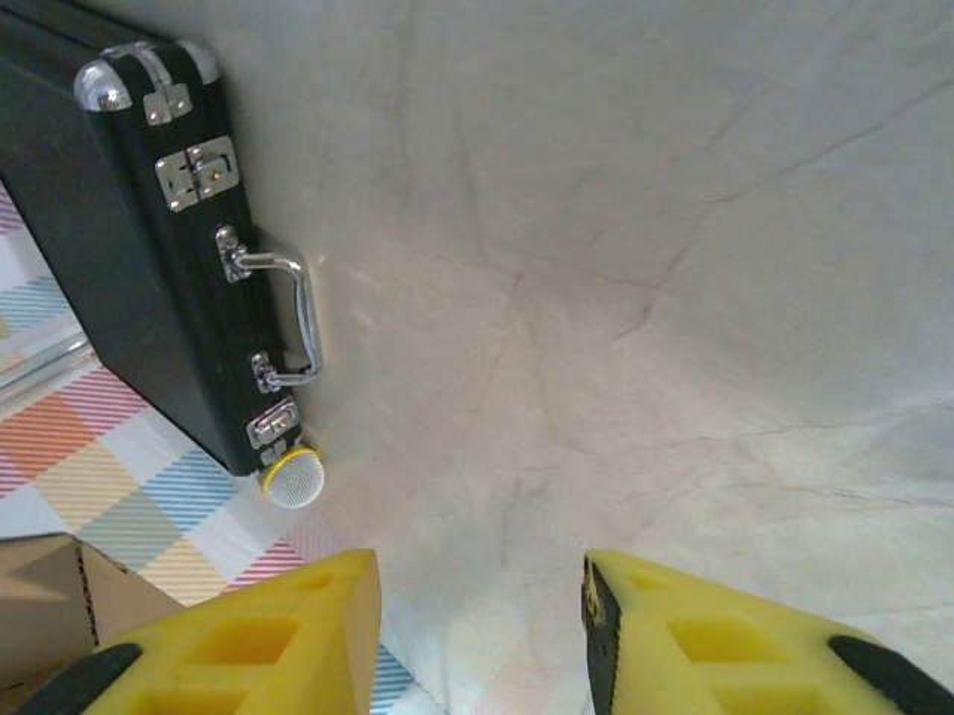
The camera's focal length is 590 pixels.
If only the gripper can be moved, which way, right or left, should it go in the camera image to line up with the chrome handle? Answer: left
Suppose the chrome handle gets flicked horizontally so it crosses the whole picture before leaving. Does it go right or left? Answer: right
